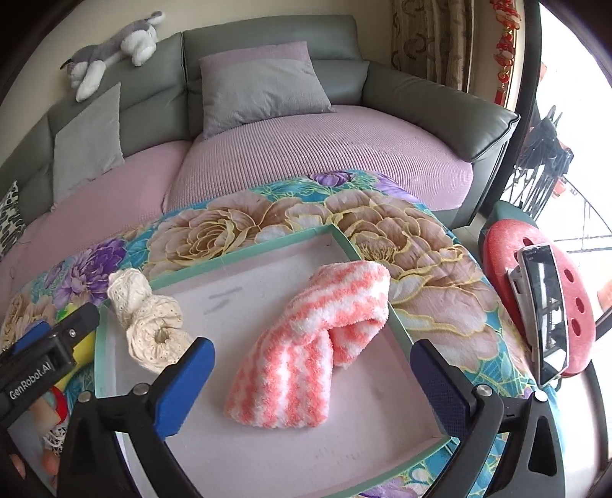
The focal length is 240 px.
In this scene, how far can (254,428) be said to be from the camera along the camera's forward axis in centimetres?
15.3

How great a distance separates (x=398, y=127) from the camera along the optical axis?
545mm

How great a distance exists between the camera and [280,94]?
0.556 meters

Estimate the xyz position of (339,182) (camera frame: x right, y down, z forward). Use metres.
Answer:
(0.046, -0.139, 0.352)

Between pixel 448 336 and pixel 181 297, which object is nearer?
pixel 448 336

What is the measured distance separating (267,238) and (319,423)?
0.212m

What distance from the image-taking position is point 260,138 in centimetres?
49.8

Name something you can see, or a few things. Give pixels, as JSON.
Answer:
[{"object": "knotted cream lace cloth", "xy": [149, 326]}, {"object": "plush dog", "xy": [111, 50]}, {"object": "red perforated stool", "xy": [573, 291]}, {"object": "phone", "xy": [545, 307]}, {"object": "folded pink-and-white fuzzy sock", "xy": [310, 345]}]

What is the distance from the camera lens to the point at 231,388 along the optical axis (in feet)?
0.520

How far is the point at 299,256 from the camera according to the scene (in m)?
0.253

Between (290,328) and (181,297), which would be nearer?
(290,328)

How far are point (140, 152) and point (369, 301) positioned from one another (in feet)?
2.999

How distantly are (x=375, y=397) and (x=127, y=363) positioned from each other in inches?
9.73

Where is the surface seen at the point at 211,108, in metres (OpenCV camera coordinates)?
(-0.297, -0.486, 0.537)

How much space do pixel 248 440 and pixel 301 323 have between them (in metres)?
0.114

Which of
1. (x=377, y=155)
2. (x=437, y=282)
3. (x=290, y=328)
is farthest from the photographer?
(x=377, y=155)

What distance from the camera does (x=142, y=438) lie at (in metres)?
0.042

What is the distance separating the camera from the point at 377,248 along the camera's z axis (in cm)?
25.4
